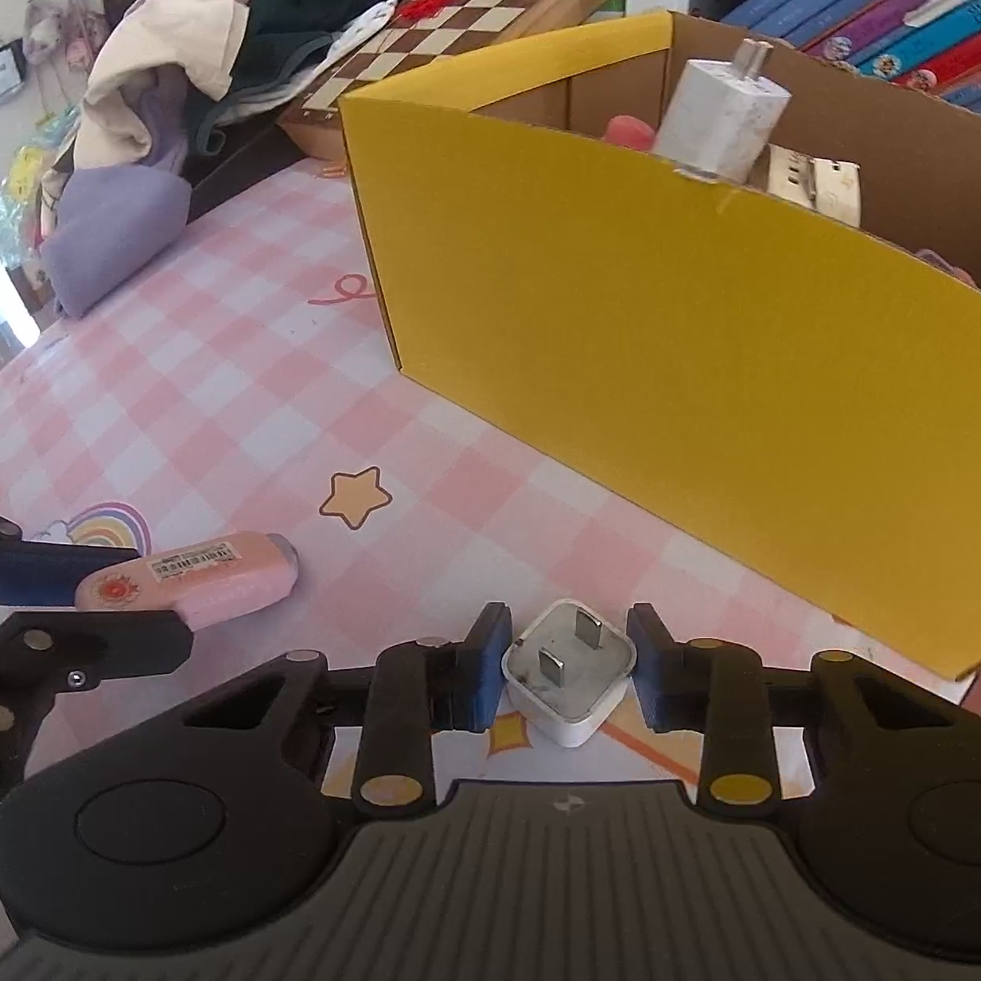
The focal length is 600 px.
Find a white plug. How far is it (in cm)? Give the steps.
Position in the image: (570, 675)
Opposite edges: (519, 636), (612, 713)
Span in pixels = √((612 − 519)² + (713 − 636)²) = 121 px
Actual span ≈ 2.7 cm
Distance from the camera = focal length × actual span ÷ span in pixels = 600 × 2.7 ÷ 121 = 13.4 cm
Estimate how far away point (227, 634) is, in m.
0.17
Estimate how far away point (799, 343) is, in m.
0.11
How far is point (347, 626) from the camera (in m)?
0.17
